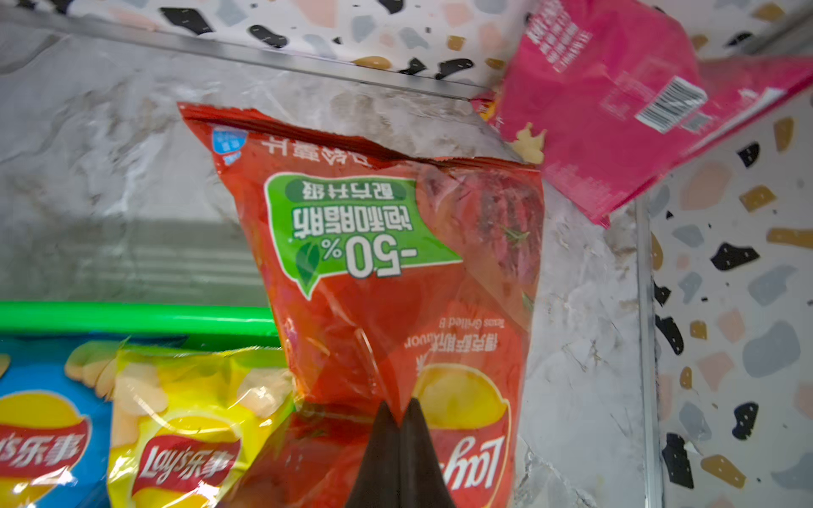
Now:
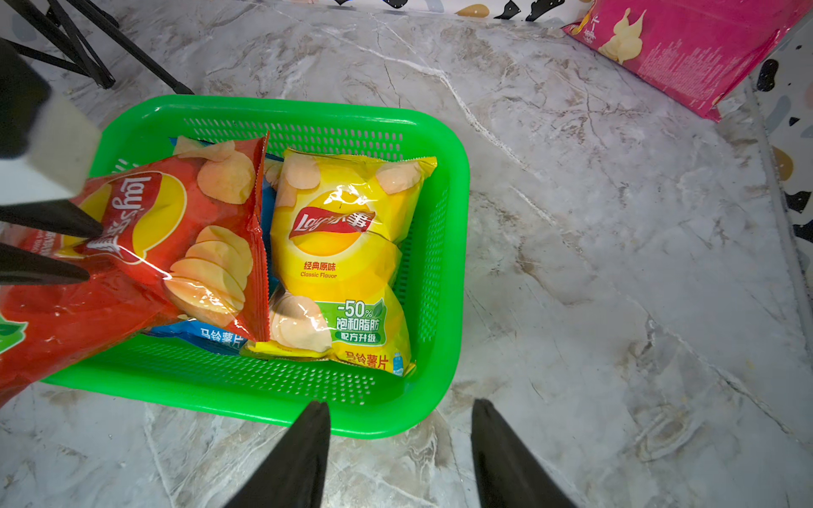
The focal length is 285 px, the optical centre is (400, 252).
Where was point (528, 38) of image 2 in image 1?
[434, 114]
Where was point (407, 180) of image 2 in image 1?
[275, 398]
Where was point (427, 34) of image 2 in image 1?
[315, 102]
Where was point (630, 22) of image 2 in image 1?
[532, 134]
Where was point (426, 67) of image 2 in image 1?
hidden
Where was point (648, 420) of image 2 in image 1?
out of view
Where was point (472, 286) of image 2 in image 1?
hidden
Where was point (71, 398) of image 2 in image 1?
out of view
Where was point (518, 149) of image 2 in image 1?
hidden
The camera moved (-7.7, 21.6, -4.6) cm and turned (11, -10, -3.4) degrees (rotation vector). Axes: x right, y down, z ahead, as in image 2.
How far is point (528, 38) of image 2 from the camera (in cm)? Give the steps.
In image 1: (434, 114)
Lens distortion: small, but non-square pixels can throw off triangulation
Depth ≈ 43.9 cm
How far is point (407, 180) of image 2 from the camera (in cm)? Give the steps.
In image 1: (275, 398)
Lens distortion: small, but non-square pixels can throw off triangulation
Depth ≈ 27.0 cm
